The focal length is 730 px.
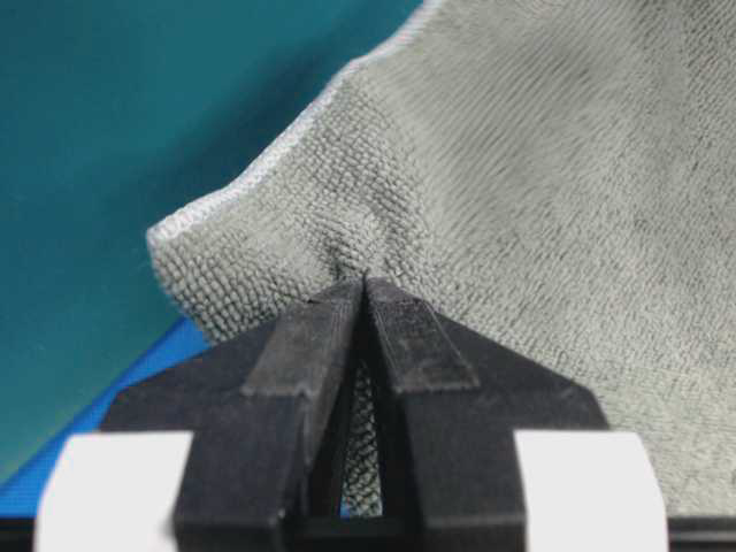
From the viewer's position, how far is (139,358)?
0.873 feet

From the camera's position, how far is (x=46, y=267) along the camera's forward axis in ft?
0.773

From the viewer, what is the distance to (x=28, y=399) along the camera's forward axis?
0.811ft

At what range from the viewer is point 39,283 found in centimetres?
23.7

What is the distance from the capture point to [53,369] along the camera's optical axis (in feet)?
0.810

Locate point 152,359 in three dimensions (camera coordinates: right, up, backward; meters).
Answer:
(-0.072, -0.031, -0.261)

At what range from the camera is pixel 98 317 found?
25.3cm

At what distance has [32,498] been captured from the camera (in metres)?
0.237

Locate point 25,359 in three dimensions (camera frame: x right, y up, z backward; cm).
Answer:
(-10.8, -2.9, -24.0)

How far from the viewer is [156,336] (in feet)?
0.898

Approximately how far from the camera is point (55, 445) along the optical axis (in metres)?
0.249
